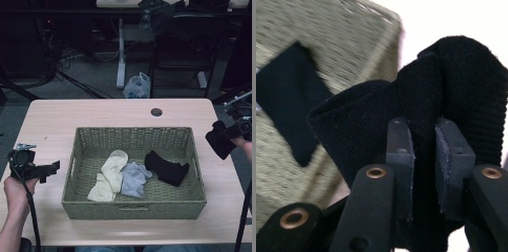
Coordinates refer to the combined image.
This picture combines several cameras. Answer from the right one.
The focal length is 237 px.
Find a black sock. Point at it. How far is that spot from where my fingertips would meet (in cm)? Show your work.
Where the fingertips would meet: pixel (417, 139), depth ≈ 11.2 cm
Black sock: pixel (292, 100), depth ≈ 27.6 cm
Forward = object depth - fingertip depth = 27.6 - 11.2 = 16.4 cm
Right of the fingertips ≈ -13.3 cm
Down from the fingertips ≈ -3.4 cm
Straight-line distance = √(forward² + right² + down²) = √(16.4² + (-13.3)² + (-3.4)²) = 21.4 cm
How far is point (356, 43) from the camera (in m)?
0.272
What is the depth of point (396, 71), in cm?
26.8
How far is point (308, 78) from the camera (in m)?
0.283
